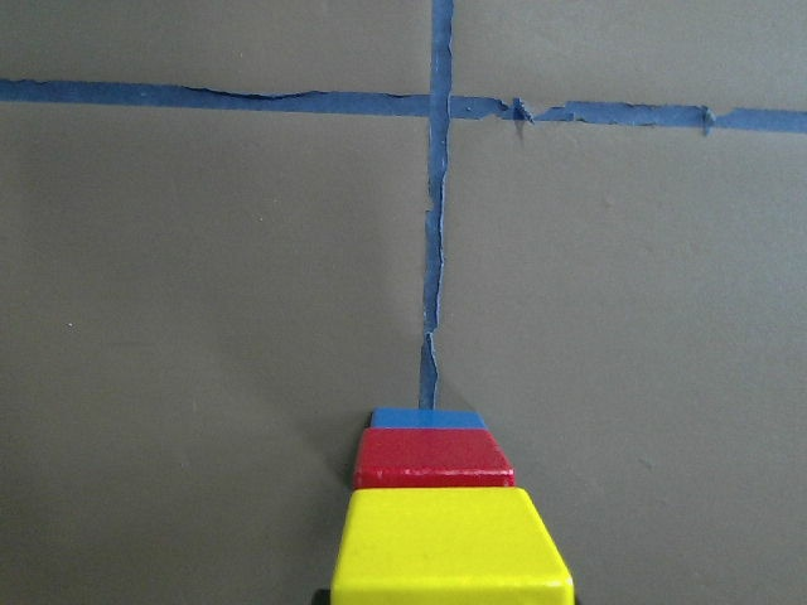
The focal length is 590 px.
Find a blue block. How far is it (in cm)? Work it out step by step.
Position in the image: (385, 416)
Opposite edges: (372, 418), (482, 418)
Size in pixels = 482 - 372 = 110 px
Real size ≈ 5.0 cm
Depth = focal length · real size / size in pixels = 590 · 5.0 / 110 = 26.8 cm
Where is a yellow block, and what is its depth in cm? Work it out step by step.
Position in the image: (385, 553)
Opposite edges: (341, 546), (555, 546)
Size in pixels = 555 - 341 = 214 px
Real size ≈ 5.6 cm
Depth = focal length · real size / size in pixels = 590 · 5.6 / 214 = 15.4 cm
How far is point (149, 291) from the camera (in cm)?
27.3
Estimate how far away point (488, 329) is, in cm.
27.9
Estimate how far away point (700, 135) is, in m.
0.275
